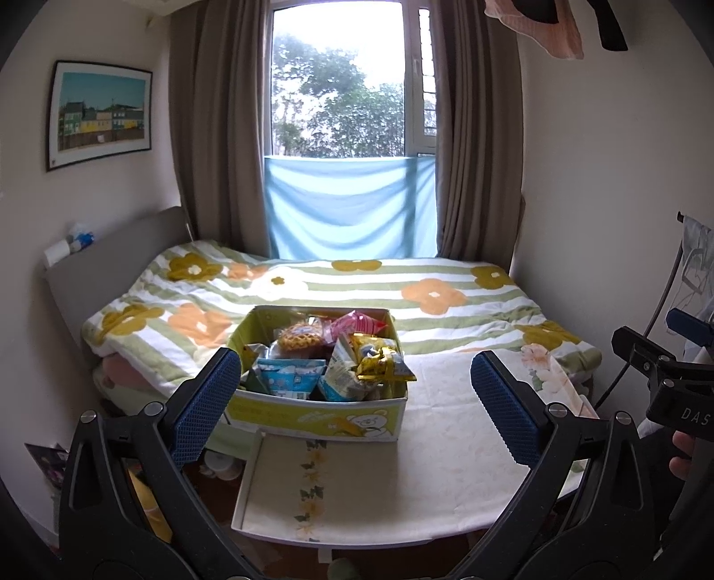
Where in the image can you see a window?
(339,89)

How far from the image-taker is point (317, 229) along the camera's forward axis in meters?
1.691

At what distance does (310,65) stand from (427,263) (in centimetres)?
149.1

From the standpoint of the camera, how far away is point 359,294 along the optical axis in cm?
126.6

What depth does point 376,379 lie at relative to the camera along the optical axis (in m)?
0.383

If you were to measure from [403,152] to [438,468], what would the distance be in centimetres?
167.2

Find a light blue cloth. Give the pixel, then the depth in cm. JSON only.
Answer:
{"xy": [348, 210], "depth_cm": 166.8}

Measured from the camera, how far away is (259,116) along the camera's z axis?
4.487 ft

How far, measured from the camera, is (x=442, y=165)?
56.79 inches

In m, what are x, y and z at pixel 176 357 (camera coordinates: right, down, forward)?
(-0.595, 0.277, 0.735)

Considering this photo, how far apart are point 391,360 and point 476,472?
0.245 m

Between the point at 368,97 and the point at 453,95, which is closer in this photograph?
the point at 453,95

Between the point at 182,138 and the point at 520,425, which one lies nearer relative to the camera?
the point at 520,425

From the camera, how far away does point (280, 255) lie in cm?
172.6

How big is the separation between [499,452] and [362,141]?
1694 millimetres

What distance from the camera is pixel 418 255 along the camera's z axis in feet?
5.830

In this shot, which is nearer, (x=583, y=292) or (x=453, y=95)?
(x=583, y=292)

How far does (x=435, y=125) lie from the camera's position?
58.97 inches

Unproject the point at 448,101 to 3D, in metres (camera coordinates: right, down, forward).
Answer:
(0.518, -0.971, 1.268)
